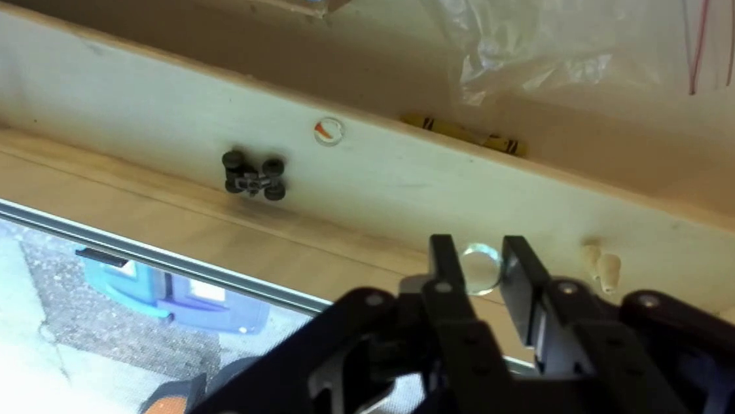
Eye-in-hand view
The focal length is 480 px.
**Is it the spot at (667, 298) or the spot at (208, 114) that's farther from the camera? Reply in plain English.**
The spot at (208, 114) is further away.

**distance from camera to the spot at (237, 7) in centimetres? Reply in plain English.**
Around 32.8 centimeters.

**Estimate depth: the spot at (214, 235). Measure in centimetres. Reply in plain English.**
Somewhere near 30.2 centimeters.

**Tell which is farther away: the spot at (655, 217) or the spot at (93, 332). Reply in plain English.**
The spot at (93, 332).

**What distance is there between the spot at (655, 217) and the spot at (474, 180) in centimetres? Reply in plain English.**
approx 10.5 centimeters

